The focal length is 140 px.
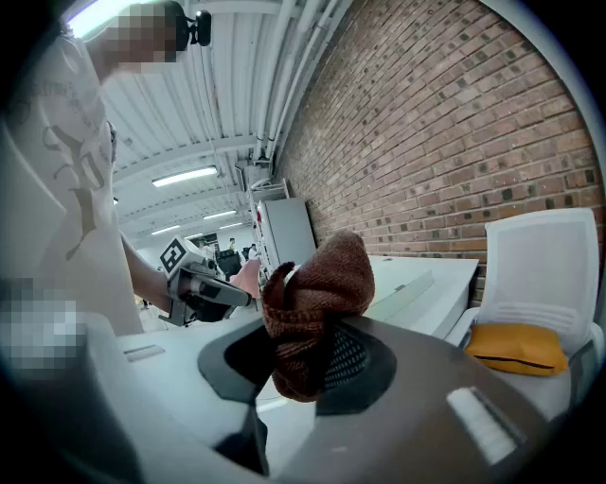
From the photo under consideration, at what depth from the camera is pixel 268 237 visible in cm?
161.9

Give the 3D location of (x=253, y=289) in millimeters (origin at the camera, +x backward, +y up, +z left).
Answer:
(-2031, -780, 731)

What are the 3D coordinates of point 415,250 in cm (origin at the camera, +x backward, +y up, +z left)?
(-67.7, -6.5, -64.1)

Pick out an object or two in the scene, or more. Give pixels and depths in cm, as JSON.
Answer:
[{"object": "cloth", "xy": [317, 313], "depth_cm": 7.6}]

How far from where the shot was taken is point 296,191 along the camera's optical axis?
212.7 cm

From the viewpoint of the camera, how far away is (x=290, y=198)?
173.7 cm

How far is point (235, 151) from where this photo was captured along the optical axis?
2.42 m

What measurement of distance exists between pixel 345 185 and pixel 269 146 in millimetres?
1649

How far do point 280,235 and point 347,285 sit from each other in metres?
1.59

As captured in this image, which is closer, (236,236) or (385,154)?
(385,154)

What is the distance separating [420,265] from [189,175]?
120.25 inches

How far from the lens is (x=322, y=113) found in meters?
1.07

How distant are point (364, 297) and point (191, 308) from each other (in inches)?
10.73

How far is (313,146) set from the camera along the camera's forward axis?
1378 mm

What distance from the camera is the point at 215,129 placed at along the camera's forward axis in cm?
167.7

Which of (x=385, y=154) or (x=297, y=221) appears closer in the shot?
(x=385, y=154)

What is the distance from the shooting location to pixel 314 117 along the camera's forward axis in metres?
1.19

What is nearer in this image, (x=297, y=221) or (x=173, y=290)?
(x=173, y=290)
